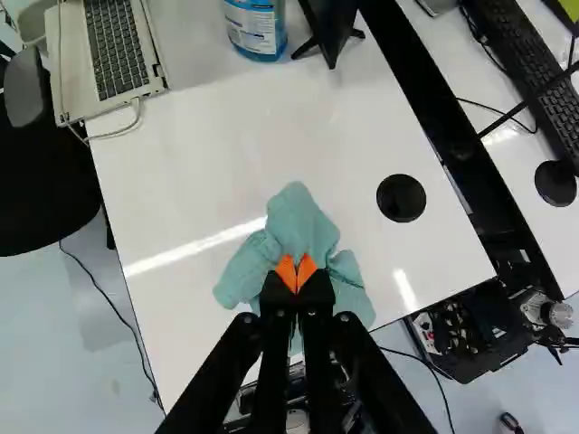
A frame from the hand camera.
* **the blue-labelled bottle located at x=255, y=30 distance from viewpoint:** 0.365 m
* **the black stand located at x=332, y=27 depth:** 0.329 m
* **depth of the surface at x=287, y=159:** 0.400 m
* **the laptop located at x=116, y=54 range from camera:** 0.414 m
